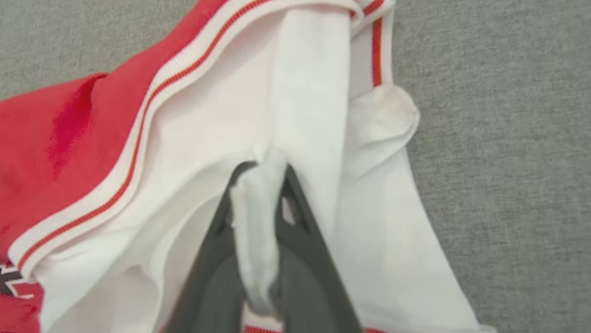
[request] Could you estimate how far the point at x=577, y=311 is from the camera? Give it in centimeters. Number only.
[reply] 13.9
[request] Could you estimate how far the point at x=354, y=153 is from the camera? Give it in centimeters. Number only.
[reply] 14.4
[request] Could you estimate how far the point at x=580, y=119 is from the camera? Give it in centimeters. Number only.
[reply] 15.0
[request] Could you estimate how far the point at x=29, y=120 is from the camera? Give it in centimeters. Number only.
[reply] 17.4
[request] Could you estimate how far the point at x=366, y=158 is from the camera? Give it in centimeters. Number only.
[reply] 14.4
